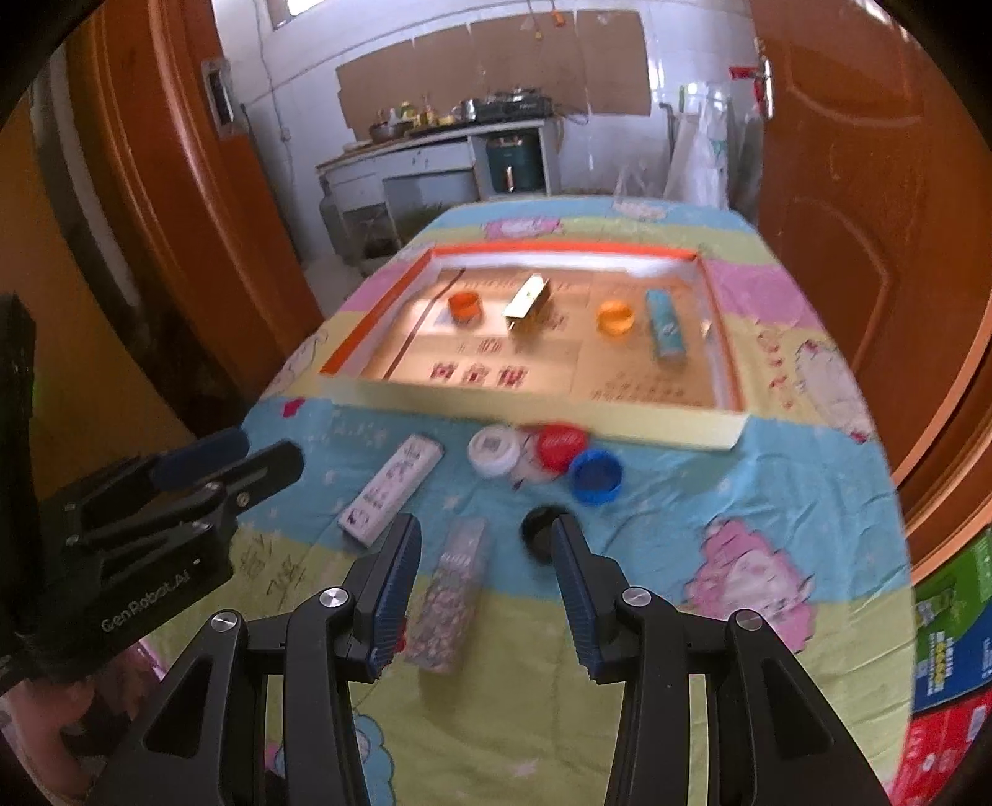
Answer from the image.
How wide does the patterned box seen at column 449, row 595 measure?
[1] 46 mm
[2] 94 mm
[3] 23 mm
[3]
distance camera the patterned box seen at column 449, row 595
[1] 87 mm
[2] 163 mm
[2]
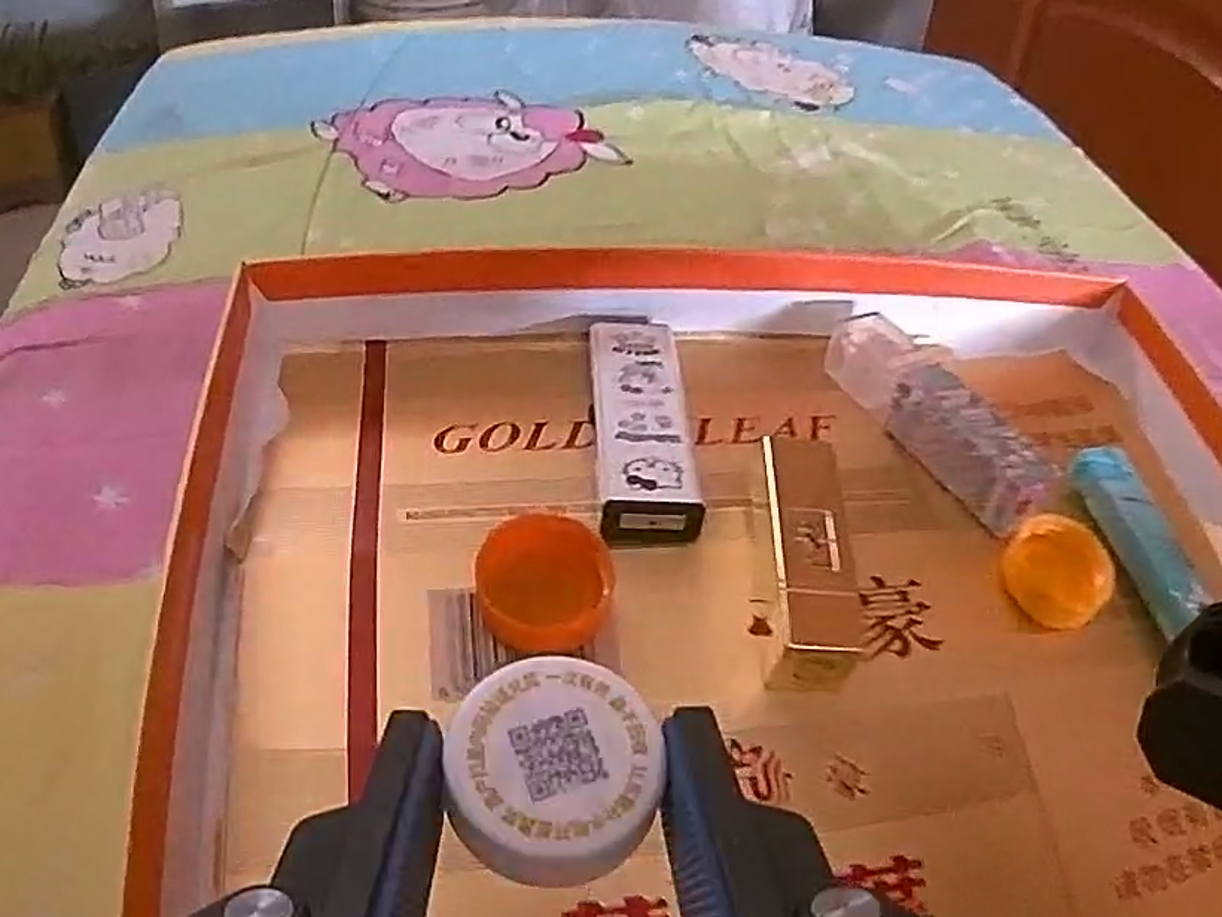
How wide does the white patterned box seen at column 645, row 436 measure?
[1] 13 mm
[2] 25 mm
[2]
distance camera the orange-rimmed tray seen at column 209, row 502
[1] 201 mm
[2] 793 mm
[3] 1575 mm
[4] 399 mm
[1]
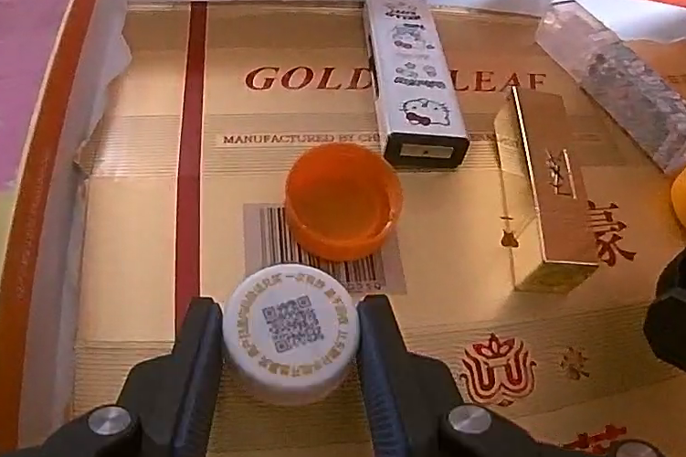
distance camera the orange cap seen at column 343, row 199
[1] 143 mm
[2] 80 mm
[1]
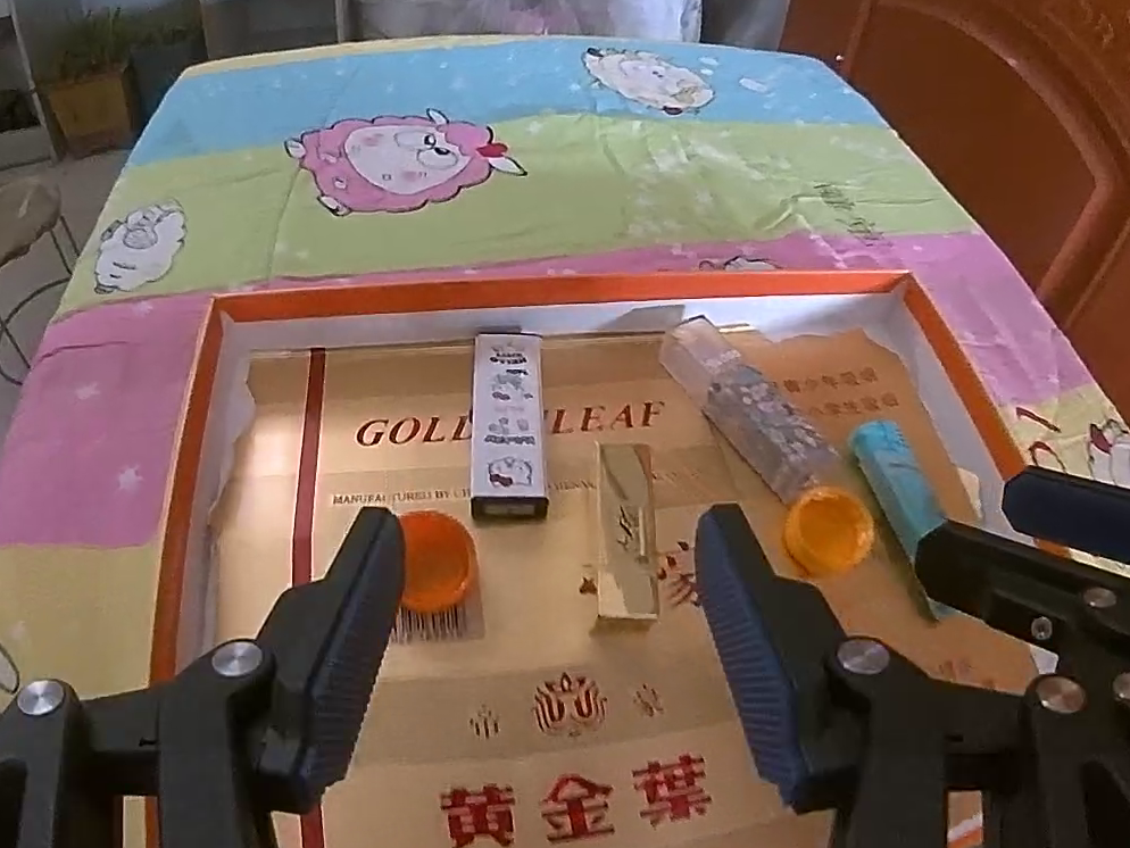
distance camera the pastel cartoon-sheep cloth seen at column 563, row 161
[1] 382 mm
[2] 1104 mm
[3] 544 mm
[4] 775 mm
[1]
